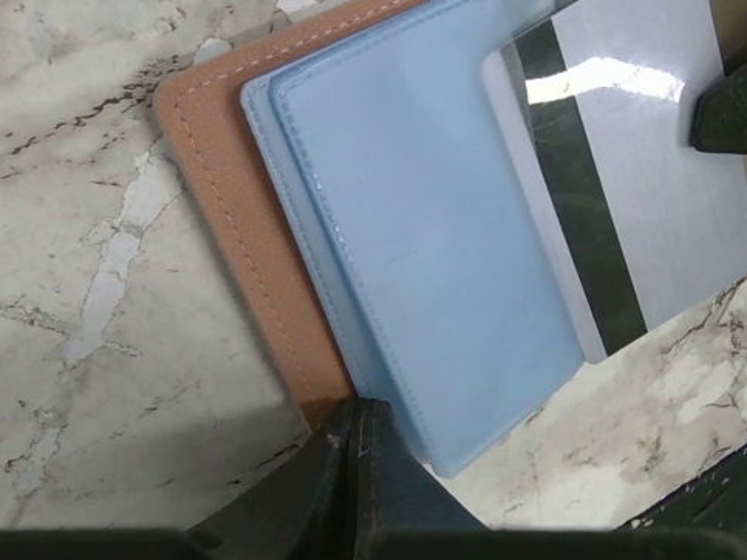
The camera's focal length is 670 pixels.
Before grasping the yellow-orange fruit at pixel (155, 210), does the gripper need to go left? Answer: I can't spot any yellow-orange fruit.
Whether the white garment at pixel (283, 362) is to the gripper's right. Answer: This image doesn't seem to have a white garment in it.
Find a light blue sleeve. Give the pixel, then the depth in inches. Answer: (424, 245), 5.4 inches
